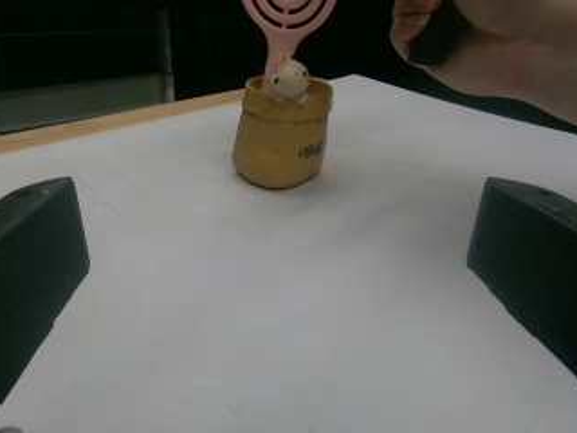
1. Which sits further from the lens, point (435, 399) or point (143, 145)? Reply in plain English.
From the camera's viewpoint, the farther of point (143, 145) and point (435, 399) is point (143, 145).
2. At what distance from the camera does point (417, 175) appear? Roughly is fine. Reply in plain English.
The camera is separated from point (417, 175) by 39 cm.
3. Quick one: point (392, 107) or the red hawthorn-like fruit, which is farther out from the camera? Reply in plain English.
No red hawthorn-like fruit in view, so I can't say.
